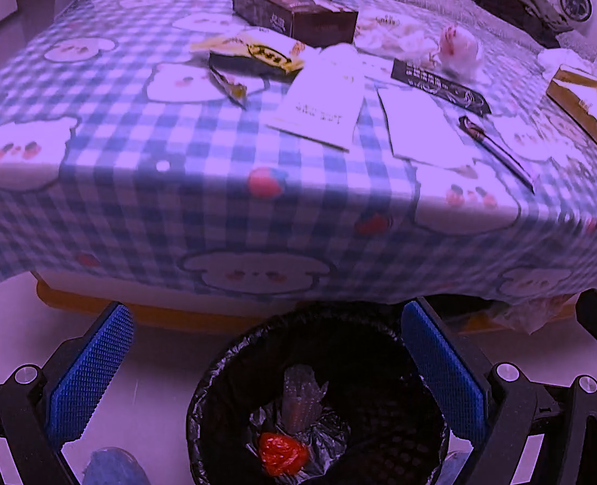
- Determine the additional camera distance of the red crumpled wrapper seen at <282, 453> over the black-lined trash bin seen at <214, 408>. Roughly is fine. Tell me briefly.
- I'd say 5 inches.
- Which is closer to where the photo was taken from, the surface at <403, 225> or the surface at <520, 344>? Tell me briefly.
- It looks like the surface at <403, 225> is nearer.
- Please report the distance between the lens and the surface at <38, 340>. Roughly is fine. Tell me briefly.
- Estimated at 20 inches.
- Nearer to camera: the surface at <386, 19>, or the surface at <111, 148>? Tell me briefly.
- Closer: the surface at <111, 148>
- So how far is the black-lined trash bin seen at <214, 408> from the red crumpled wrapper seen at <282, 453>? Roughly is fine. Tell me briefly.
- About 8 inches, straight-line.
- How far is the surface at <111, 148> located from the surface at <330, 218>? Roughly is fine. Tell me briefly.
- Just about 6 inches.
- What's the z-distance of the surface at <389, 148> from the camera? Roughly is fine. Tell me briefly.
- About 9 inches.
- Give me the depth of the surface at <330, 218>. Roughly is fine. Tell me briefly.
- Its depth is about 9 inches.
